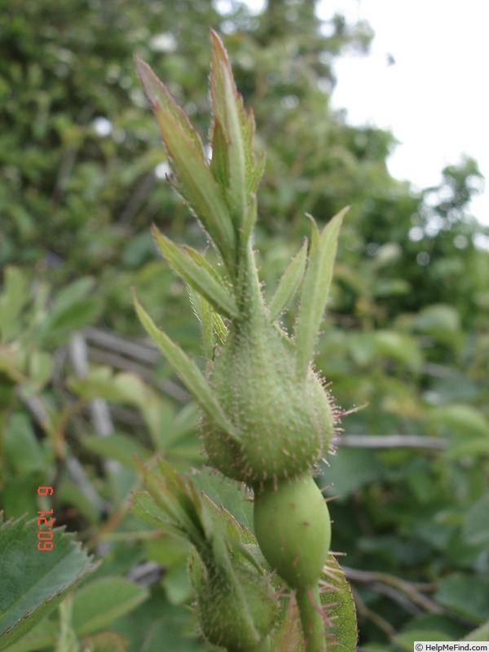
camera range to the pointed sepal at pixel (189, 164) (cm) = 10
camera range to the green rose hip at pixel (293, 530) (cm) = 10
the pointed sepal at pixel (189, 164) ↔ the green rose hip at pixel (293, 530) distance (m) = 0.04
